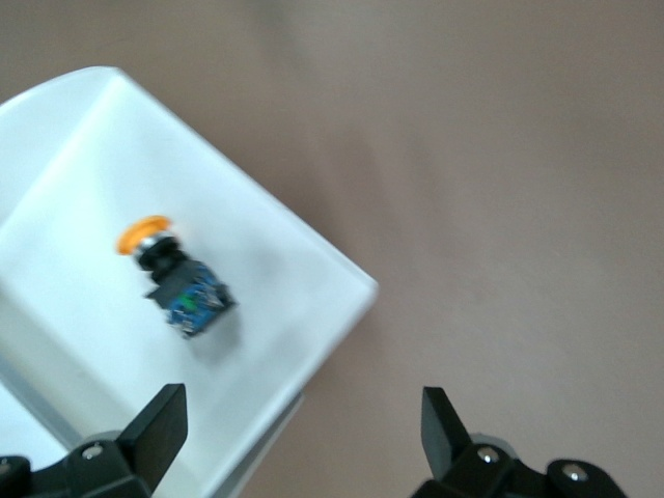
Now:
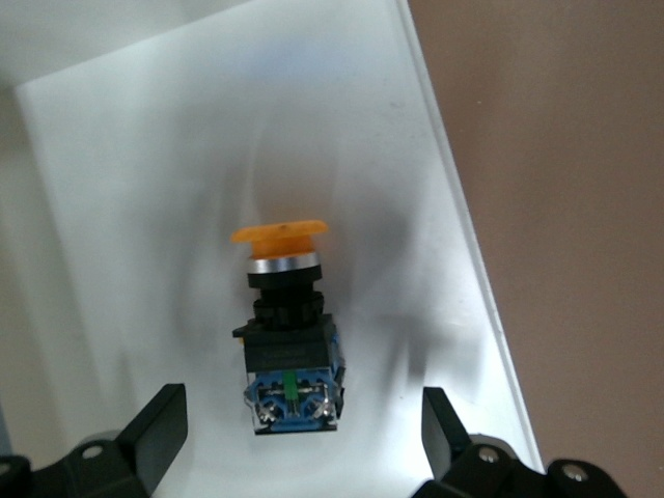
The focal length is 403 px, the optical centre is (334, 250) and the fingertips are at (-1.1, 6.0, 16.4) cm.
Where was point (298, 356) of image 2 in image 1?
[181, 284]
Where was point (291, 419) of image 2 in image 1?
[198, 319]
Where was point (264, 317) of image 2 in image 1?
[155, 278]
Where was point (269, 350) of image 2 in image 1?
[165, 291]
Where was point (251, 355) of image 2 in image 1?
[159, 299]
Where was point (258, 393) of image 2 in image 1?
[175, 318]
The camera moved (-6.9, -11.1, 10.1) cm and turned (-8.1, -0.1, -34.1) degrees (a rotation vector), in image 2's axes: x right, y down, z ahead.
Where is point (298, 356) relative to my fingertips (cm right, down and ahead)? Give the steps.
In image 1: (181, 284)
Lens distortion: small
Corrected for the turn = (181, 284) rotated by (8.1, 0.1, 34.1) degrees = (204, 138)
Disparity in y = 138 − 356 = -218 px
Pixels from centre = 138 − 250 = -112 px
Depth = (focal length × move down − pixels from centre × move ahead) / disparity = (403 × (-11.1) − (-112) × 10.1) / (-218) = (-4473.3 − (-1131.2)) / (-218) = -3342.1 / (-218) = 15.3 cm
Right of the camera = (x − centre x) × depth / focal length = (298 − 334) × 15.3 / 403 = -1.4 cm
Down from the camera = (y − centre y) × depth / focal length = (356 − 250) × 15.3 / 403 = 4.0 cm
From the fingertips = (right, down, depth) − fingertips = (-1.4, 4.0, 15.3) − (-1.1, 6.0, 16.4) = (-0.3, -2.0, -1.1) cm
Between the fingers? no
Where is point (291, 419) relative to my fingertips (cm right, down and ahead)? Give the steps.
In image 1: (198, 319)
Lens distortion: small
Corrected for the turn = (198, 319) rotated by (8.1, 0.1, 34.1) degrees = (200, 177)
Disparity in y = 177 − 419 = -242 px
Pixels from centre = 177 − 250 = -73 px
Depth = (focal length × move down − pixels from centre × move ahead) / disparity = (403 × (-11.1) − (-73) × 10.1) / (-242) = (-4473.3 − (-737.3)) / (-242) = -3736 / (-242) = 15.4 cm
Right of the camera = (x − centre x) × depth / focal length = (291 − 334) × 15.4 / 403 = -1.6 cm
Down from the camera = (y − centre y) × depth / focal length = (419 − 250) × 15.4 / 403 = 6.5 cm
From the fingertips = (right, down, depth) − fingertips = (-1.6, 6.5, 15.4) − (-1.1, 6.0, 16.4) = (-0.5, 0.5, -1.0) cm
Between the fingers? yes
